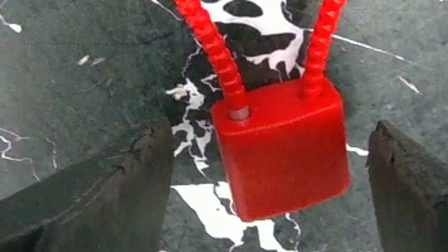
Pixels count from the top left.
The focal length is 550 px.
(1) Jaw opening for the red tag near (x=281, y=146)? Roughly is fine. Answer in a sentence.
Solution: It measures about 0.03 m.
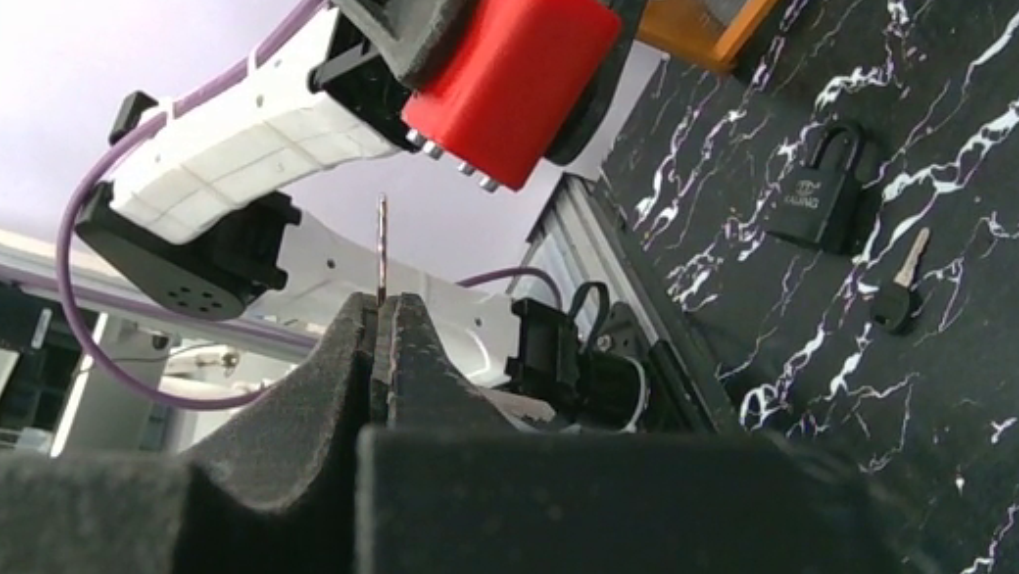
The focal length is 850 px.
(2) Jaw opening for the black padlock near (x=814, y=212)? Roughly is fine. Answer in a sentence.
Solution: It measures about 0.05 m.
